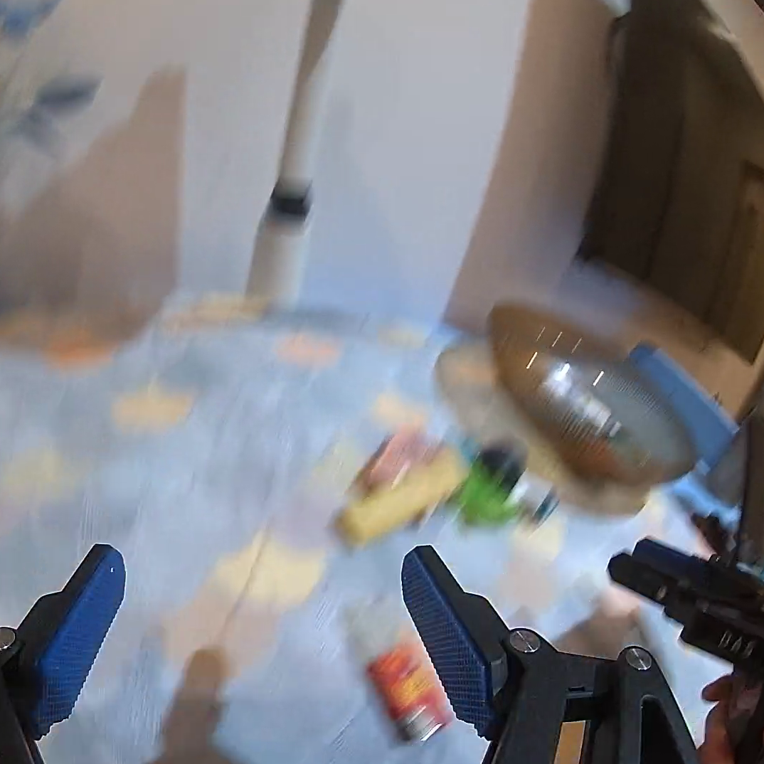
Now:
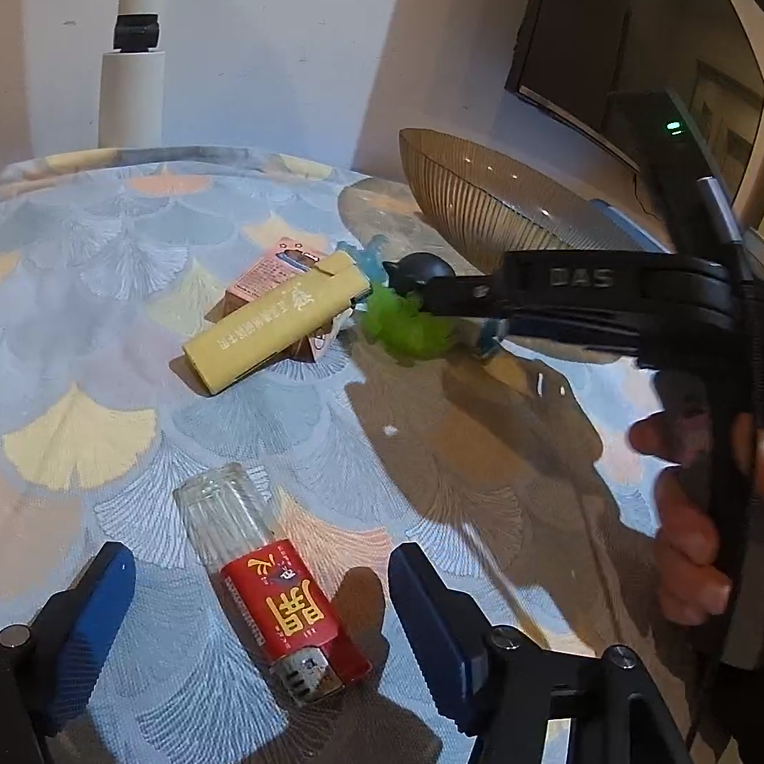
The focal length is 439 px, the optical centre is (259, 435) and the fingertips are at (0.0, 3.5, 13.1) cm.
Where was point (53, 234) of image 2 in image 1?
[223, 389]
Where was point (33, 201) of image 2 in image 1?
[198, 347]
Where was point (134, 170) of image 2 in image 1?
[277, 330]
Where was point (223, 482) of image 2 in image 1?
[371, 609]
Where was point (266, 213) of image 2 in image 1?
[382, 386]
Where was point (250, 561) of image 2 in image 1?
[387, 659]
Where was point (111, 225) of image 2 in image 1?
[271, 391]
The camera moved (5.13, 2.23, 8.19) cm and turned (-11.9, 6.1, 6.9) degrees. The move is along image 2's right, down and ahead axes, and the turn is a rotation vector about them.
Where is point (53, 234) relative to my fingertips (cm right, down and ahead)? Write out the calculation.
In image 1: (223, 389)
Lens distortion: too large to triangulate
Depth by eye ≈ 21.0 cm
Right of the camera ≈ -11.6 cm
Down from the camera ≈ -11.4 cm
From the fingertips = (right, down, depth) − fingertips = (-11.6, -11.4, 21.0) − (0.0, 3.5, 13.1) = (-11.6, -14.9, 7.9) cm
Between the fingers? no
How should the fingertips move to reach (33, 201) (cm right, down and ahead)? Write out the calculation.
In image 1: (198, 347)
Lens distortion: too large to triangulate
Depth by eye ≈ 22.6 cm
Right of the camera ≈ -14.5 cm
Down from the camera ≈ -15.0 cm
From the fingertips = (right, down, depth) − fingertips = (-14.5, -15.0, 22.6) − (0.0, 3.5, 13.1) = (-14.5, -18.5, 9.5) cm
Between the fingers? no
